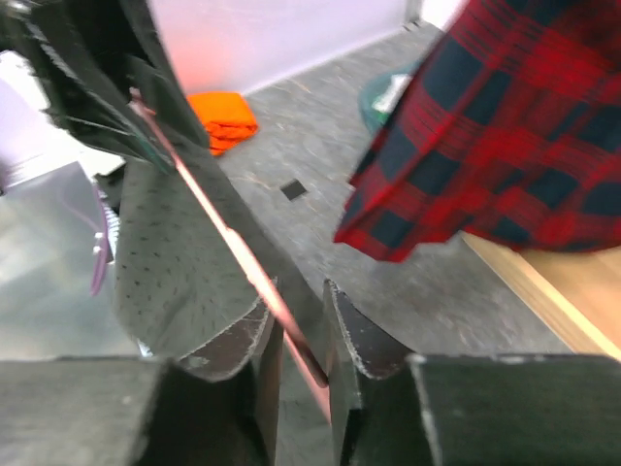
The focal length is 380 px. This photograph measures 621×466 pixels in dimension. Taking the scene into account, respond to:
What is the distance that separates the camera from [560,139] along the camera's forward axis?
0.361 m

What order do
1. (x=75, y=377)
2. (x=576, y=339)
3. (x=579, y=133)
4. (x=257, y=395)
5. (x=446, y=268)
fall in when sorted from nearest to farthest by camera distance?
(x=75, y=377) → (x=257, y=395) → (x=579, y=133) → (x=576, y=339) → (x=446, y=268)

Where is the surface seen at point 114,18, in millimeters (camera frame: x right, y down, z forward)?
(-131, -144, 252)

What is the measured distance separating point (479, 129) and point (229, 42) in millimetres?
657

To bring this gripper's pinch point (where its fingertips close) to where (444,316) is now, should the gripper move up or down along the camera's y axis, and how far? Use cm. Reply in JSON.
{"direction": "down", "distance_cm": 9.7}

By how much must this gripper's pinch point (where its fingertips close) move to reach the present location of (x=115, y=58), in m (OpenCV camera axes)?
(-0.137, -0.147, 0.121)

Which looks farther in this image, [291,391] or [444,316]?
[444,316]

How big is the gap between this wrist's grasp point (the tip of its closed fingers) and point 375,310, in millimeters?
421

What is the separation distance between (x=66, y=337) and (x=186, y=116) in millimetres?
467

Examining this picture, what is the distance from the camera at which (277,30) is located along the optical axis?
0.838 meters

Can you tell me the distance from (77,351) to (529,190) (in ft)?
2.095

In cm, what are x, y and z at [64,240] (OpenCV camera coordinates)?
(-43.2, 1.1, 66.4)

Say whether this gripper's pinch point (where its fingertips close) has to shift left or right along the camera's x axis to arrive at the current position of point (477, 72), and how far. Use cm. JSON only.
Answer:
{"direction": "right", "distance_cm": 13.4}

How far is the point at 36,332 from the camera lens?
1.881 ft

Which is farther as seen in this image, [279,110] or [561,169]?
[279,110]

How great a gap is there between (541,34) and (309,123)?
51.9 centimetres

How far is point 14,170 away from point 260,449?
0.928m

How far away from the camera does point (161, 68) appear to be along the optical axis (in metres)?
0.265

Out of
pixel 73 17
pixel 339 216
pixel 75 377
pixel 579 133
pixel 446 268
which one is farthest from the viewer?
pixel 339 216

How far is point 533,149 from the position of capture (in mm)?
368

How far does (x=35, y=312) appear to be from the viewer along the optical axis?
59.2cm

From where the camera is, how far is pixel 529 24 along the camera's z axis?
278mm

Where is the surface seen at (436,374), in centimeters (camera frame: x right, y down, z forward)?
(1.1, 1.2, 3.3)

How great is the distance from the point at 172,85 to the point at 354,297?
39.1cm

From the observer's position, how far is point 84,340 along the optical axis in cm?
56.0

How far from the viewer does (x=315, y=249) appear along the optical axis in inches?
24.00
